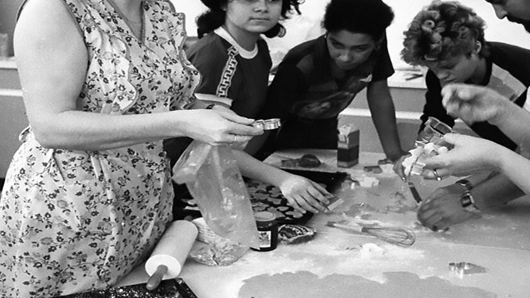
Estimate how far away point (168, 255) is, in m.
1.226
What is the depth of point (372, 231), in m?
1.453
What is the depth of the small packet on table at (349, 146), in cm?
197.9
